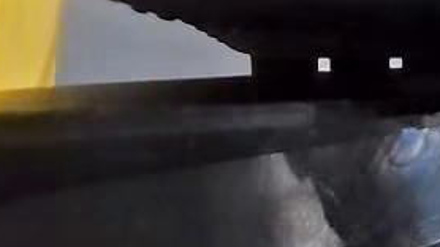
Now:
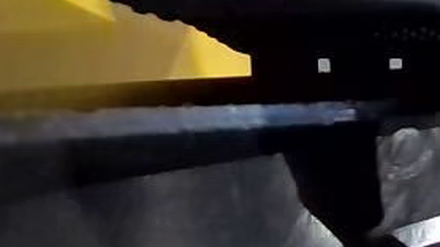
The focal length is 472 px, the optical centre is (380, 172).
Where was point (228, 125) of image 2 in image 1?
on the gripper
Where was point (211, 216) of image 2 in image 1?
on the gripper
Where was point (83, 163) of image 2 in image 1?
on the gripper
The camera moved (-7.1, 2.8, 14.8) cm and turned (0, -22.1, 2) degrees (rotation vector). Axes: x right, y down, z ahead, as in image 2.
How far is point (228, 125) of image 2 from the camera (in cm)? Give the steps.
Same point in image 1: it moves with the camera, so can't triangulate
Depth: about 7.5 cm
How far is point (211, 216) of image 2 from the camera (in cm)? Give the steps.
Same point in image 1: it moves with the camera, so can't triangulate
Depth: about 8.0 cm
